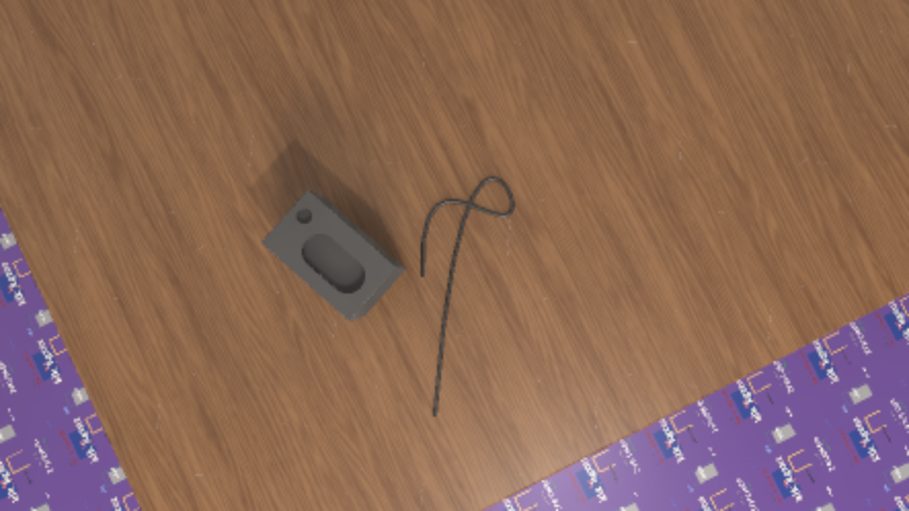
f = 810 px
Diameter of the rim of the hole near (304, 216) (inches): 0.4 in
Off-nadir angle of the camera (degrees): 3 deg
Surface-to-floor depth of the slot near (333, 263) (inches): 0.4 in
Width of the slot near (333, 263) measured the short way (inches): 1.0 in
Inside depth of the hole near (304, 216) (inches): 0.2 in
